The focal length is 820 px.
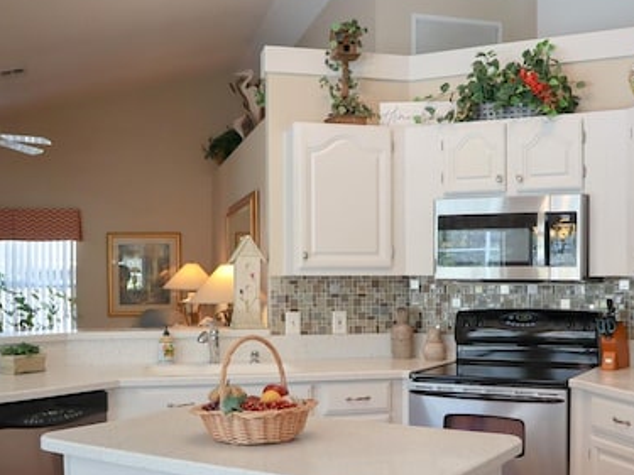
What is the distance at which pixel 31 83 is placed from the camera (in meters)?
7.23

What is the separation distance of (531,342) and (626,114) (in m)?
1.13

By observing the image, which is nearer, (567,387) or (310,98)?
(567,387)

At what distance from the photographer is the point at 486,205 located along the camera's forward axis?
385cm

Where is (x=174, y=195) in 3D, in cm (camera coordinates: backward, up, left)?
(-880, 43, 148)

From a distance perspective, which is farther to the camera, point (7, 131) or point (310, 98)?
point (7, 131)

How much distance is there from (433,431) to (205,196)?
6875 millimetres

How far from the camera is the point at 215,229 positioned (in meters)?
8.63

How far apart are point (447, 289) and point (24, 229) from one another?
5508 millimetres

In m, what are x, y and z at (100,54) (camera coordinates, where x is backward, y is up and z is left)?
(-6.78, 1.44, 1.71)

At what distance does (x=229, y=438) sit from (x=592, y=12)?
3.78 m

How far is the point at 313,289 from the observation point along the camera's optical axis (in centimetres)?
437

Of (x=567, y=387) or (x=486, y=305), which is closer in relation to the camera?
(x=567, y=387)

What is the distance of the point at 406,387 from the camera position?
12.3ft

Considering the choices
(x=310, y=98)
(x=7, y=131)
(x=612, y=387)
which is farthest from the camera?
(x=7, y=131)

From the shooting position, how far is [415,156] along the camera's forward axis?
4.06 meters

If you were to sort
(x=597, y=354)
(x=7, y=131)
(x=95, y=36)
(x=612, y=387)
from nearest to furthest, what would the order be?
(x=612, y=387) → (x=597, y=354) → (x=95, y=36) → (x=7, y=131)

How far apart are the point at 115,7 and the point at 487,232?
2.98 metres

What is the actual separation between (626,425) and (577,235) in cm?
94

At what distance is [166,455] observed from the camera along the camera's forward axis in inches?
76.9

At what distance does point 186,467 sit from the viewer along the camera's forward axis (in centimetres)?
189

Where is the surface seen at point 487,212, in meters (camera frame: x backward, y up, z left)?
(-3.84, 0.12, -0.81)

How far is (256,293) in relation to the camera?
14.6ft
